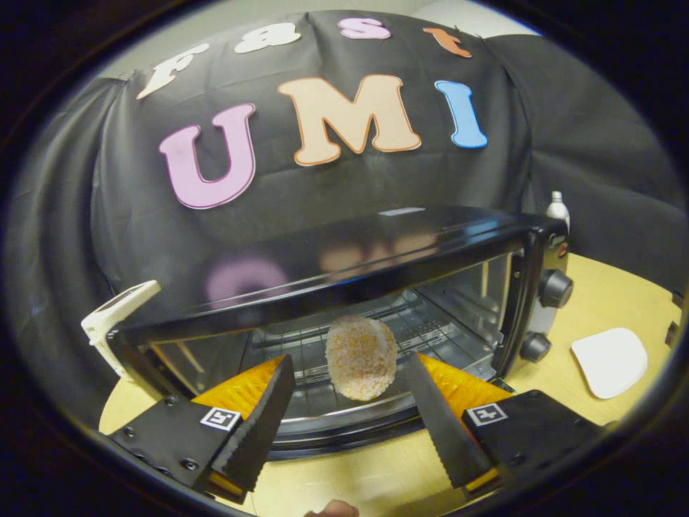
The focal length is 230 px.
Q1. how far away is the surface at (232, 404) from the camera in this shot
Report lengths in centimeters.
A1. ~7.6 centimeters

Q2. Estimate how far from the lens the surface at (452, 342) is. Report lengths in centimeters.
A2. ~22.5 centimeters

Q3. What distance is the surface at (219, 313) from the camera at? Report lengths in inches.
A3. ~3.4 inches

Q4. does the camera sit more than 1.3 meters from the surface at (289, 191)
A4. No

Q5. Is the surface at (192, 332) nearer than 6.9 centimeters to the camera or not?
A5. No

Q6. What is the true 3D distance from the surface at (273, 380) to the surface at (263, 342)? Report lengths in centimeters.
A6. ~21.1 centimeters

